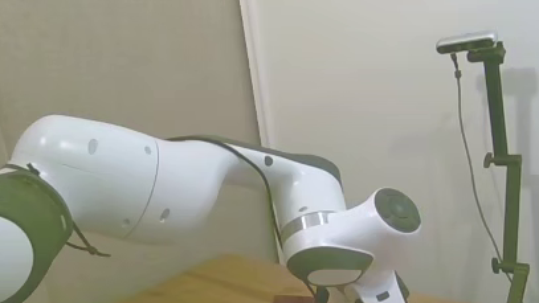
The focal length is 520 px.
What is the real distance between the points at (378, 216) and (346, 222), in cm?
4.0
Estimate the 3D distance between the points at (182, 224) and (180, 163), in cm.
5.8
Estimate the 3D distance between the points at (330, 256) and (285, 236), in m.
0.07
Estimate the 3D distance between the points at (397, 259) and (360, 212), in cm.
9.2
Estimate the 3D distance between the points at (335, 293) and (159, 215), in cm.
41.5
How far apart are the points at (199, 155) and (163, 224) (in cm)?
8.6
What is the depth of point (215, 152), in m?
0.57
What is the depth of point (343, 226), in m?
0.64
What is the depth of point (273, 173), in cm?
66.8
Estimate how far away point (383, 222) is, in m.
0.63
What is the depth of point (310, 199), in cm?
66.9
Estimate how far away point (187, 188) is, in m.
0.49
